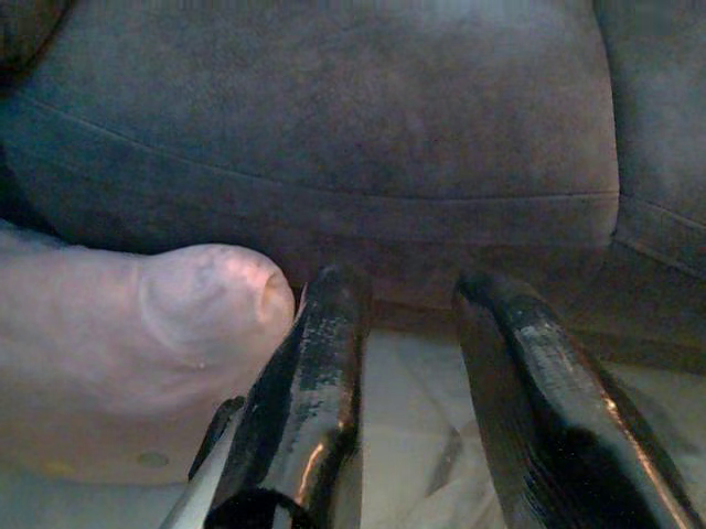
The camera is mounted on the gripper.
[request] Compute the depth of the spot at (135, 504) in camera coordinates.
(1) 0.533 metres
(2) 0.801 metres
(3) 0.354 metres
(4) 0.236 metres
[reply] (1) 0.533 metres
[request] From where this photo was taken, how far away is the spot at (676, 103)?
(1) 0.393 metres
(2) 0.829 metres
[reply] (1) 0.393 metres
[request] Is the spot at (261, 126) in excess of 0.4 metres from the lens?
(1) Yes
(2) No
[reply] (2) No
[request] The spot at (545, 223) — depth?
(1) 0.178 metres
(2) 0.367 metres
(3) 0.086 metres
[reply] (2) 0.367 metres
